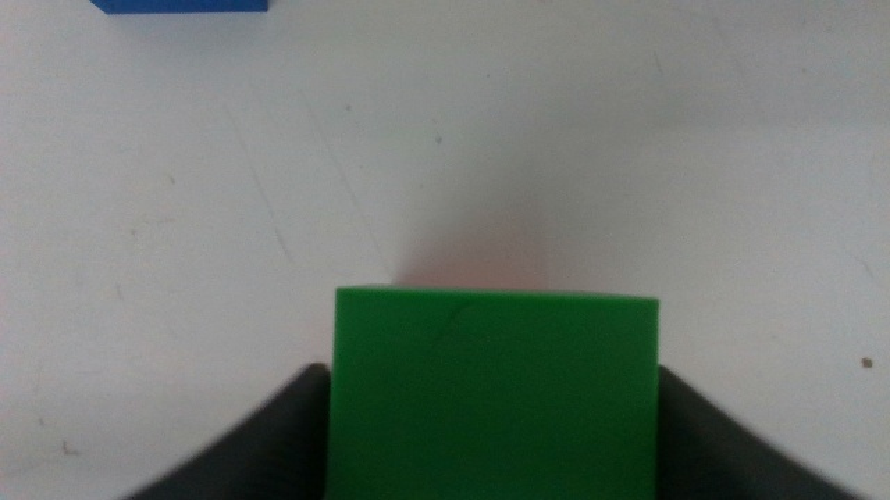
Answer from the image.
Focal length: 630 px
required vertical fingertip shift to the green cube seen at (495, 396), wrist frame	1.4 cm up.
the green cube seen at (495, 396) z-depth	10.0 cm.
